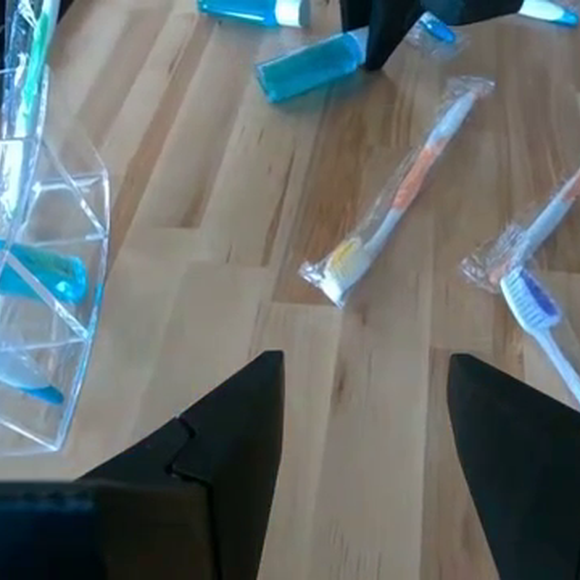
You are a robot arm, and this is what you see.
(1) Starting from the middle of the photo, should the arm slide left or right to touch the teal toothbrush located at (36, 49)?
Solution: left
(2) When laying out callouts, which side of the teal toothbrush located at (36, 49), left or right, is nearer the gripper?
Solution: right
